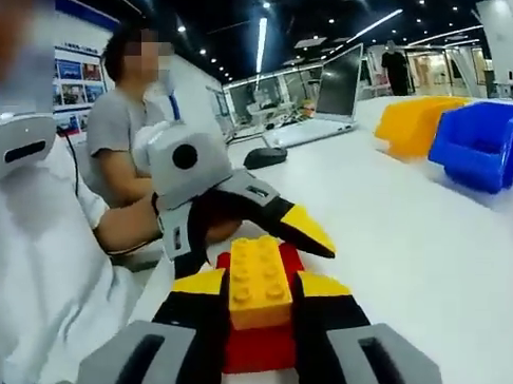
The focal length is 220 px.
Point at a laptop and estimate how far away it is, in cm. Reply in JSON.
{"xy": [338, 89], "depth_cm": 68.3}
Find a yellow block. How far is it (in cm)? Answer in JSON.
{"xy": [261, 300], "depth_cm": 8.7}
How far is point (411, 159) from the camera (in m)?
0.30
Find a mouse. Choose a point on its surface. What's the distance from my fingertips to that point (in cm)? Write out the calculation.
Where the fingertips would meet: pixel (278, 258), depth ≈ 12.8 cm
Mouse: pixel (261, 157), depth ≈ 47.8 cm
Ahead = object depth − fingertip depth = 47.8 − 12.8 = 35.0 cm
Right of the fingertips ≈ -0.9 cm
Down from the fingertips ≈ -7.6 cm
Total distance = √(ahead² + right² + down²) = √(35.0² + (-0.9)² + (-7.6)²) = 35.8 cm
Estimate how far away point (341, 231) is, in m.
0.20
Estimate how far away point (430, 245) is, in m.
0.14
